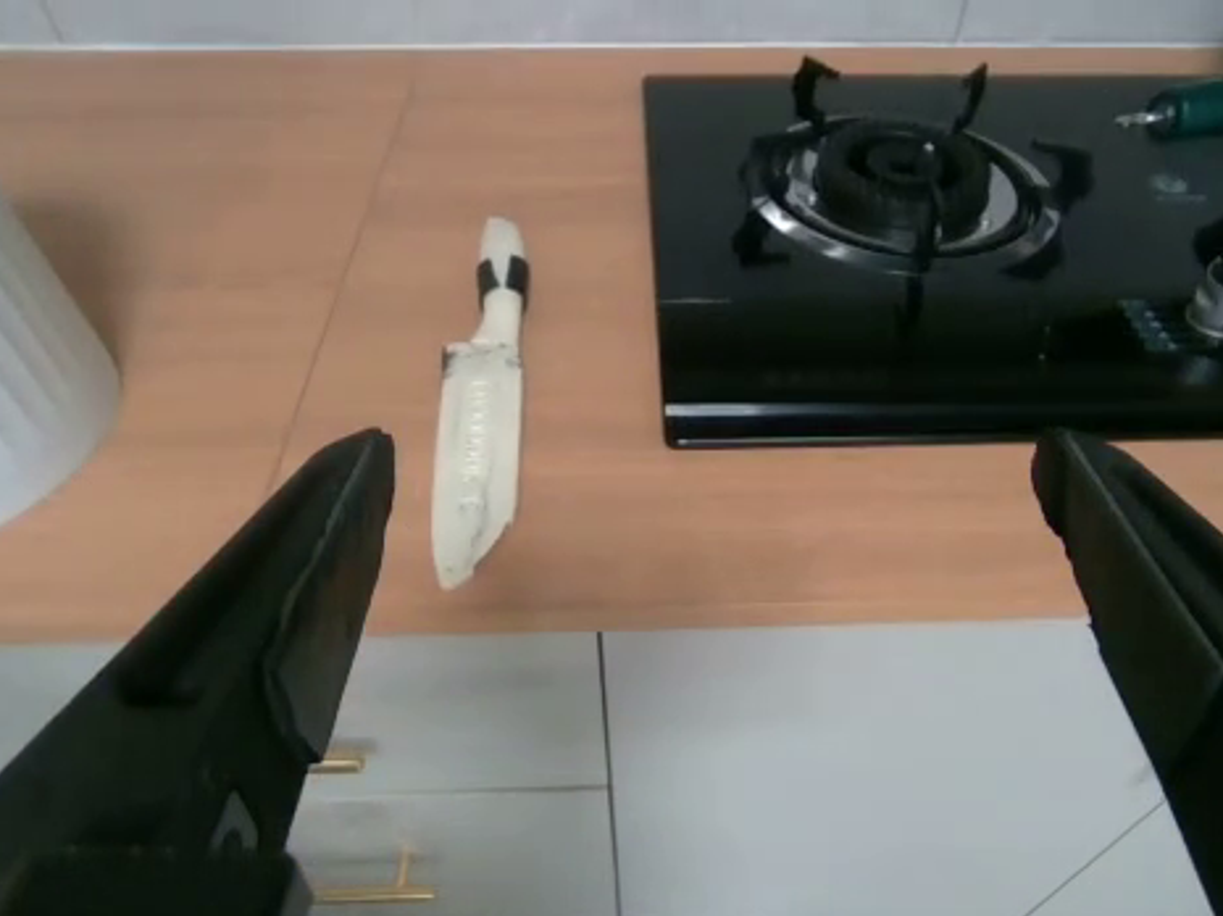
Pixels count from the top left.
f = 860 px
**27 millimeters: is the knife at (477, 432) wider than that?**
yes

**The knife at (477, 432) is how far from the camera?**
roughly 38.9 centimeters

